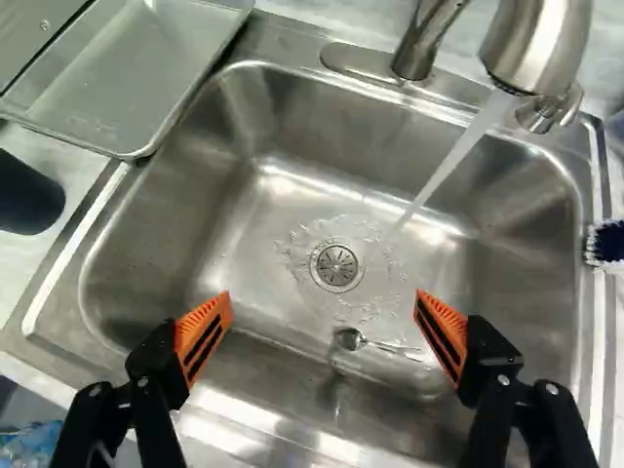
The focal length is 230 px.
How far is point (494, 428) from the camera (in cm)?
8.6
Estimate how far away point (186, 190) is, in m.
0.354
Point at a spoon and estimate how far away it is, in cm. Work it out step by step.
Pixel: (349, 338)
Opposite edges: (334, 334), (421, 361)
Apparent size = √((421 − 334)² + (361 − 334)²) = 91 px
Physical size ≈ 16.8 cm
Depth = focal length × physical size ÷ apparent size = 230 × 16.8 ÷ 91 = 42.5 cm
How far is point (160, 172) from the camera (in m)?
0.303
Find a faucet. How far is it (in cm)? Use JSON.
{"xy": [531, 51], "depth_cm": 11.3}
